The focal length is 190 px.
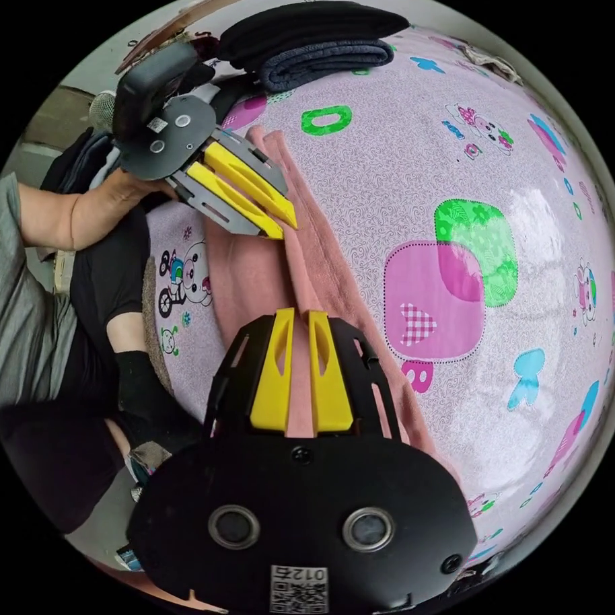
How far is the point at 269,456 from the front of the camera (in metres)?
0.043

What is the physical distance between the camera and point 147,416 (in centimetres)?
23.9

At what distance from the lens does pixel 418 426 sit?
0.180m

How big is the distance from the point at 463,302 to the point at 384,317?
0.105 meters

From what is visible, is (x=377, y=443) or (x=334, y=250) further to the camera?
(x=334, y=250)

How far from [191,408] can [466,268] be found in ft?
1.707

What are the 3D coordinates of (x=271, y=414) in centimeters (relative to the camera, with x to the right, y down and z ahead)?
(-1.3, 3.8, 6.1)

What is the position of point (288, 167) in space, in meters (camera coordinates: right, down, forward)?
(-0.026, -0.208, 0.236)

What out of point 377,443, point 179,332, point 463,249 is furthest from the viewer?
point 179,332

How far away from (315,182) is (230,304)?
211mm

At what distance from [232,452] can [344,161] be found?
32.1 cm

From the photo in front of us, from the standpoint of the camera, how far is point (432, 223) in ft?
0.639

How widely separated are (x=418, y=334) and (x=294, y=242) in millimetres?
182

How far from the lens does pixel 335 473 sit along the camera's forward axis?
1.56 inches

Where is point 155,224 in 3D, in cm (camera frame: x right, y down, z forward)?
(-37.1, -20.5, 34.3)

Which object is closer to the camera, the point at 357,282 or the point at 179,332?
the point at 357,282

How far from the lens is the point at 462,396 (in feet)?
0.596

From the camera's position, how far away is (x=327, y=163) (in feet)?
0.759

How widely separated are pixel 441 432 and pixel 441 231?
0.268 metres

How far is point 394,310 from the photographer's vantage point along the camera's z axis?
0.691 feet

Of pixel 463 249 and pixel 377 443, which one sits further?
pixel 463 249

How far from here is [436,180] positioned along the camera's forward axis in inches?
7.46

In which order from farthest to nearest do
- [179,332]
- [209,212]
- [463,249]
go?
[179,332] → [463,249] → [209,212]
